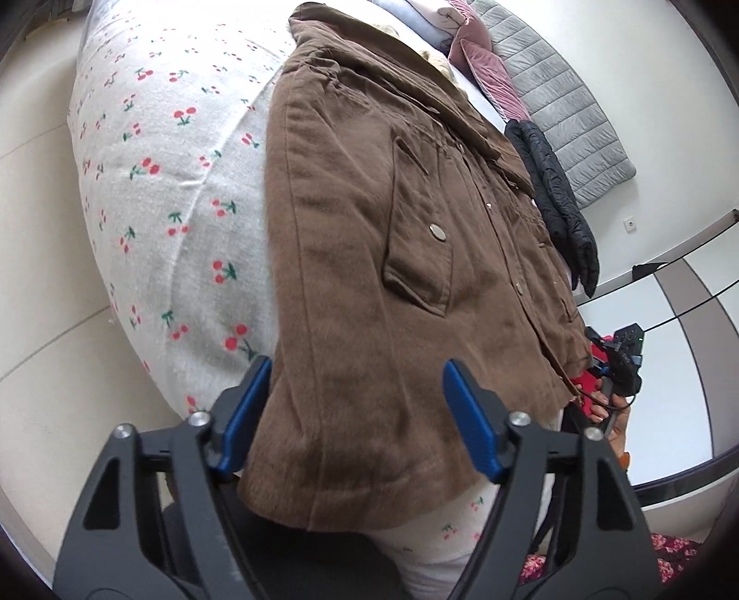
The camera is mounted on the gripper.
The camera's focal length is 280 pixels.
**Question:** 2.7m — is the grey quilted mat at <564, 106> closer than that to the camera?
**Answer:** Yes.

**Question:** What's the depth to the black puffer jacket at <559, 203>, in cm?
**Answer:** 66.5cm.

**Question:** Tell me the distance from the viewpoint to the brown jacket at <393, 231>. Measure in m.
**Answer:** 0.161m.

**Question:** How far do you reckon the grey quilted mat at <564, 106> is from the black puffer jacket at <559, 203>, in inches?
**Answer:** 50.0in.

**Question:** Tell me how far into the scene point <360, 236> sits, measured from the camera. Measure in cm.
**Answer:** 13.1cm.

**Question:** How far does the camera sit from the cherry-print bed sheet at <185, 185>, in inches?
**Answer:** 4.4in.

